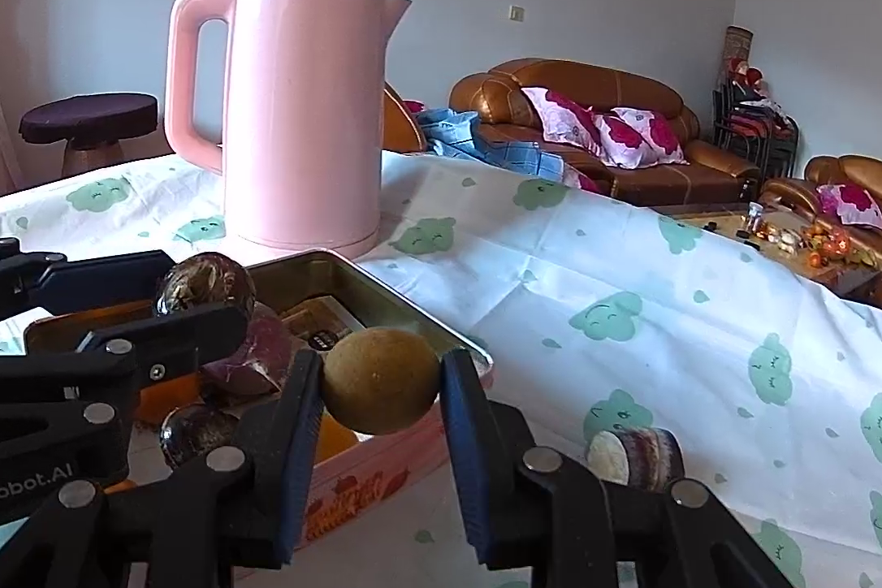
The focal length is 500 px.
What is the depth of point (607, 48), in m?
3.012
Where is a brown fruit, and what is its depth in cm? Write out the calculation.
Pixel: (382, 373)
Endpoints: (322, 381), (438, 381)
Apparent size = 438 − 322 = 116 px
True size ≈ 2.7 cm
Distance = focal length × true size / apparent size = 500 × 2.7 / 116 = 11.6 cm
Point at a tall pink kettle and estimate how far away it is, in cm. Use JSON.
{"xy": [297, 157], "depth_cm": 36.9}
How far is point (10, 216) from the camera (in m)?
0.368
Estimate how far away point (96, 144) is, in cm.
170.0
